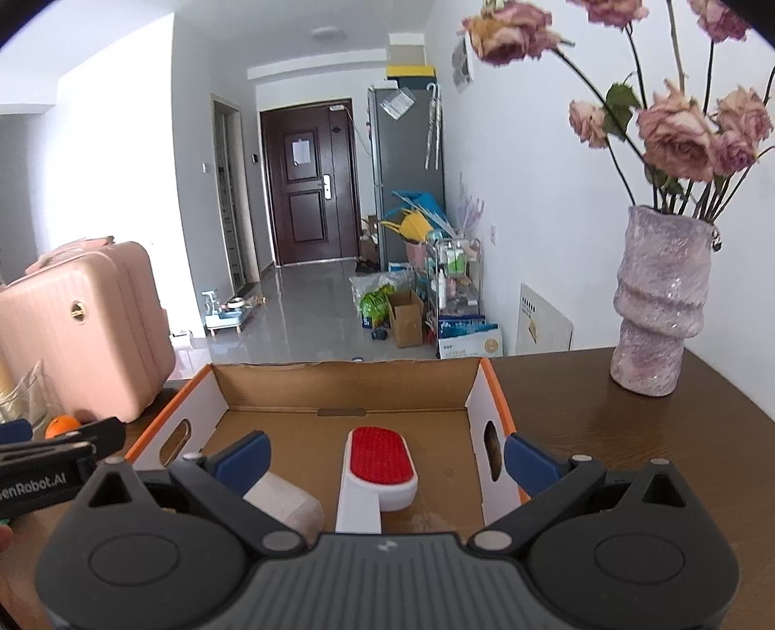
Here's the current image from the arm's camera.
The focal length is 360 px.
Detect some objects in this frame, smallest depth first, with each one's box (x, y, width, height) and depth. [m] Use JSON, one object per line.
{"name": "red and white brush", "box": [336, 427, 82, 107], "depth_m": 0.243}
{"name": "dried pink rose", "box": [569, 100, 39, 48], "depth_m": 0.320}
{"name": "pink ceramic vase", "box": [610, 206, 103, 190], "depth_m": 0.327}
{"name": "open cardboard box", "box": [127, 359, 398, 181], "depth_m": 0.388}
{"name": "metal storage rack", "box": [425, 238, 58, 106], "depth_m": 1.767}
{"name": "small brown cardboard box", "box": [388, 291, 36, 57], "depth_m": 2.123}
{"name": "gray refrigerator", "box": [369, 89, 77, 181], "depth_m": 2.473}
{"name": "brown door", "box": [261, 103, 96, 162], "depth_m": 3.902}
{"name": "small brown cardboard box", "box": [360, 235, 19, 29], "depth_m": 4.058}

